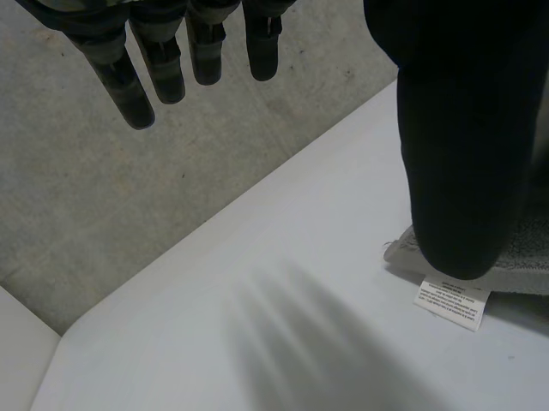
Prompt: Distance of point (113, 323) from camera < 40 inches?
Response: yes

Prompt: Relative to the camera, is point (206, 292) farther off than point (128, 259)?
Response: no

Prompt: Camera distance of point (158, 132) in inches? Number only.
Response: 24.2

